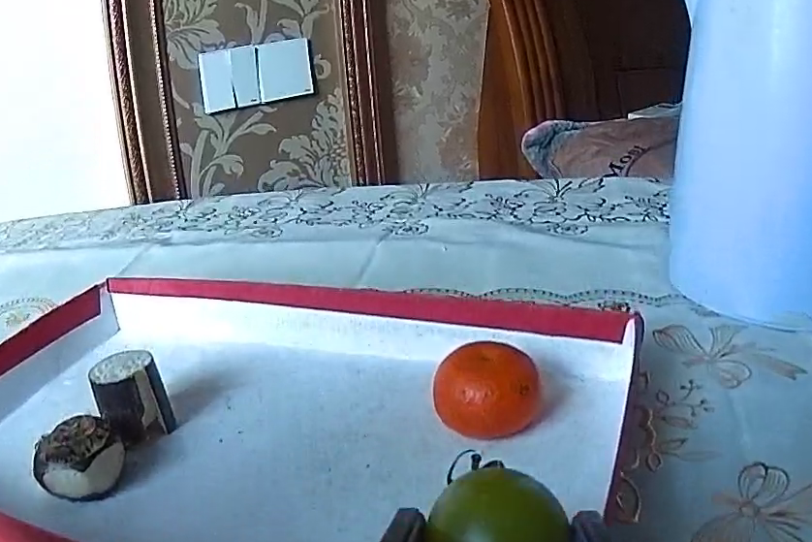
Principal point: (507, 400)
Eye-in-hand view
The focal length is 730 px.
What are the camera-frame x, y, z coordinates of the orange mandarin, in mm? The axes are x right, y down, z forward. (-4, 16, 284)
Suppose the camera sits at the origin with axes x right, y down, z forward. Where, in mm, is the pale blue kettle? (162, -119, 347)
